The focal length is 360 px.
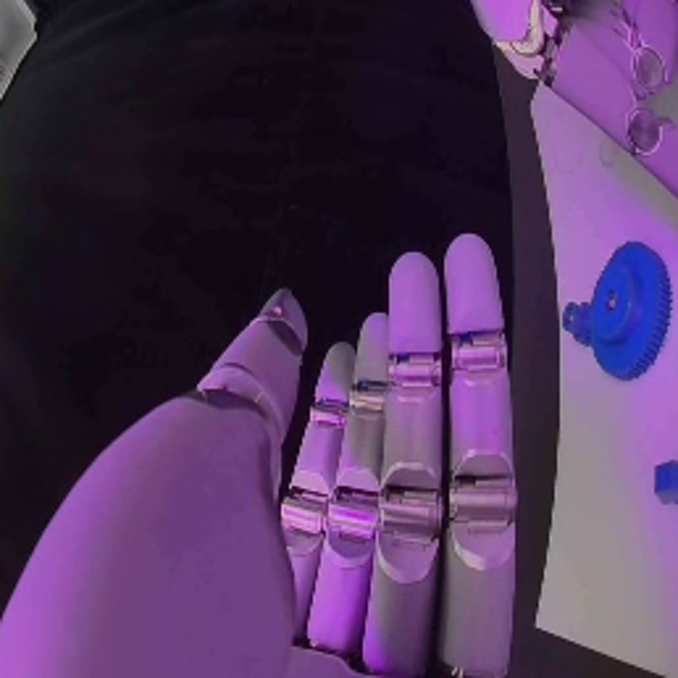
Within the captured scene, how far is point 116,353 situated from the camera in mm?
561

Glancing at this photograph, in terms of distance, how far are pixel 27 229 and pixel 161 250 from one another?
0.448 m

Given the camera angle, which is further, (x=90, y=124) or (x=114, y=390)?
(x=90, y=124)

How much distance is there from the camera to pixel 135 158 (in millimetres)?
679

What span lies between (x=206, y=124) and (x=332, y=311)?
429 millimetres

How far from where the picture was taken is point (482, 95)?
67.7cm

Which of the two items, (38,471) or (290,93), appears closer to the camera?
(38,471)

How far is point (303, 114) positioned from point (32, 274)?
659 mm

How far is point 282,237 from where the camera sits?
59.7cm

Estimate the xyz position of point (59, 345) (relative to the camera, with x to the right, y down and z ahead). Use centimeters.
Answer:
(-55.0, -1.4, 57.6)

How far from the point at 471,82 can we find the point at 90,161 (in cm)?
84.4

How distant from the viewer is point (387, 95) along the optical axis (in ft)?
2.214

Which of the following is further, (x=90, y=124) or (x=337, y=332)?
(x=90, y=124)

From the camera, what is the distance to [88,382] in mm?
550

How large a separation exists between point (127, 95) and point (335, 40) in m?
0.503

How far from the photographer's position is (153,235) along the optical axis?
620 millimetres

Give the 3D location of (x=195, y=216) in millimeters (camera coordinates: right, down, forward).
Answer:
(-251, -188, 622)

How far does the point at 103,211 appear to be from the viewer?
65.0 cm

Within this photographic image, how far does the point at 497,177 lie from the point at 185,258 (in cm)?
56.6

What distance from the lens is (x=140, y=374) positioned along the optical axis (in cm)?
54.8

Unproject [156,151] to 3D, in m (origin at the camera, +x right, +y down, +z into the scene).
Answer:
(-0.362, -0.339, 0.677)
